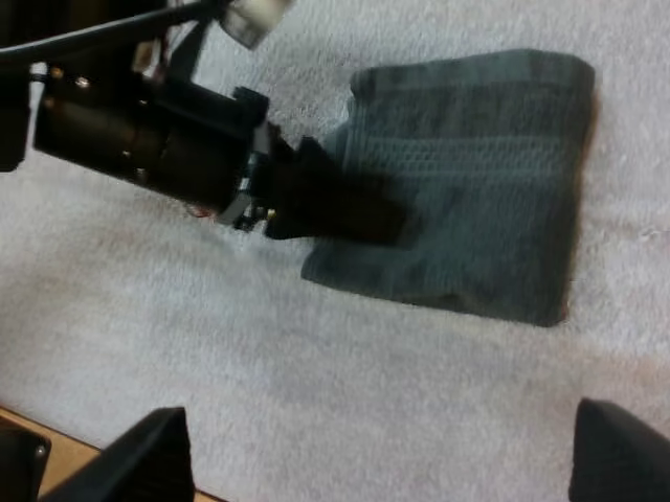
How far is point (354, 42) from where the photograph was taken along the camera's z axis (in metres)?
0.443

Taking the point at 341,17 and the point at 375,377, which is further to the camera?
the point at 341,17

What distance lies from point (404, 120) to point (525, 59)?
0.079 metres

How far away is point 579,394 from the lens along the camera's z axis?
32.9 cm

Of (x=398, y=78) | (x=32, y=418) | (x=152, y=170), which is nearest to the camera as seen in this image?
(x=152, y=170)

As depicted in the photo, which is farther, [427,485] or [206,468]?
[206,468]

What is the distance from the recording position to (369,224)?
0.380m

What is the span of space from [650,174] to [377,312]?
0.554 feet

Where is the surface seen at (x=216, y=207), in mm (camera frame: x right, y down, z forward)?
(-64, -27, 321)

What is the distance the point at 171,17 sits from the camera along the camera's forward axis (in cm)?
26.4

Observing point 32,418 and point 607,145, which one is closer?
point 607,145

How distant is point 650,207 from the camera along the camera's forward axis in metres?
0.331

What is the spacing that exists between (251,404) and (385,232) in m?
0.145

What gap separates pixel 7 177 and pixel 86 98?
1.211 ft

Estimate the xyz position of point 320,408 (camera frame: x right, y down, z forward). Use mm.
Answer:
(-14, 92, 397)

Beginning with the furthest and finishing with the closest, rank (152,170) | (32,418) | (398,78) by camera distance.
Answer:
(32,418)
(398,78)
(152,170)

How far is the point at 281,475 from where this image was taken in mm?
401

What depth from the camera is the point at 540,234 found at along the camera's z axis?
0.351m

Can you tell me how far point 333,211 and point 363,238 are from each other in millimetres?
39

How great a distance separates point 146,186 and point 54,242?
0.277 metres

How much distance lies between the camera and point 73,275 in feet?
1.725

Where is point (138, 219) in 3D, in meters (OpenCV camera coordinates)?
(-0.161, -0.033, 0.506)

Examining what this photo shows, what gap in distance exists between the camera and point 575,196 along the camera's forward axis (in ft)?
1.144
